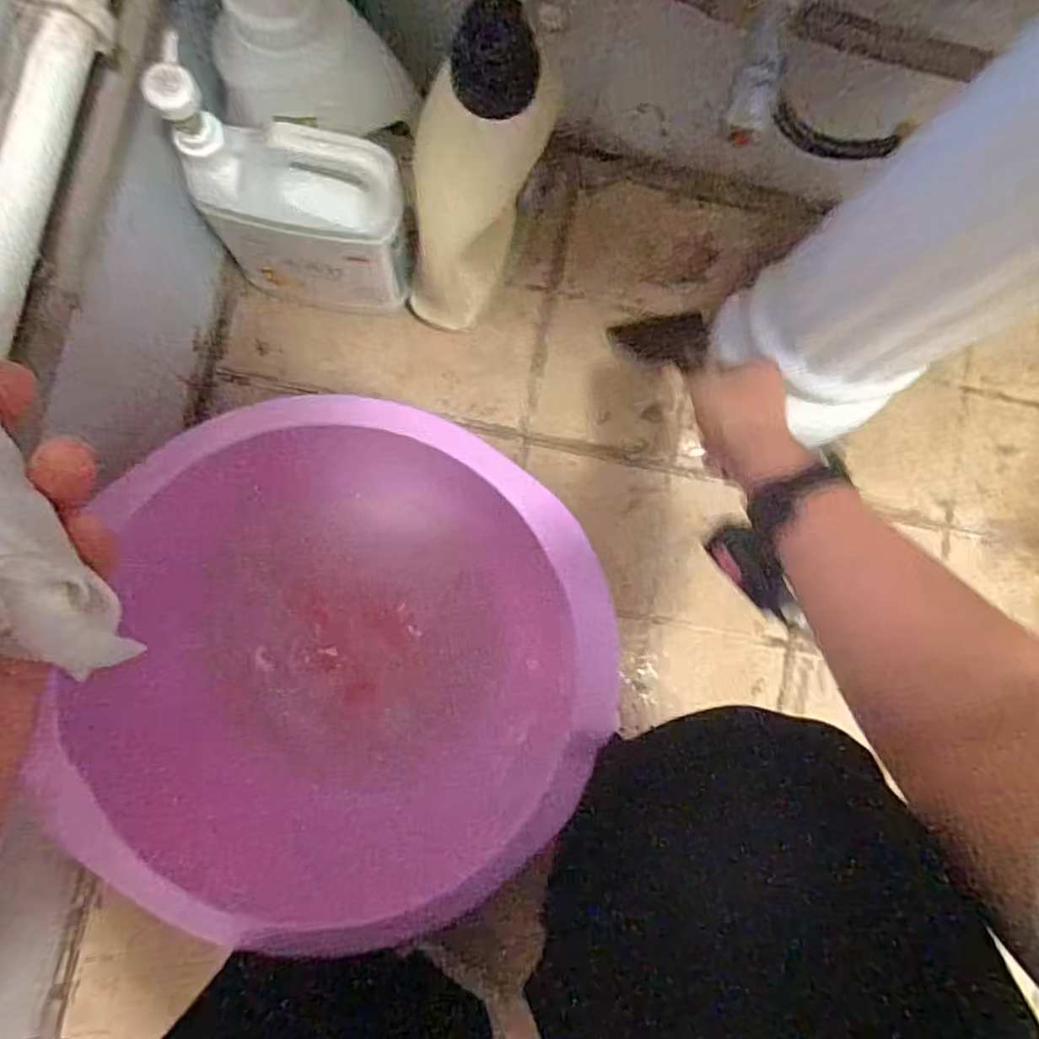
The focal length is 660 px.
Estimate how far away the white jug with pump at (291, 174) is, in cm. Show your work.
Edges: (142, 96), (410, 243)
Real size ≈ 22.5 cm
Size in the image = √((410 − 142)² + (243 − 96)²) = 306 px
Depth = focal length × real size ÷ size in the image = 660 × 22.5 ÷ 306 = 48.5 cm
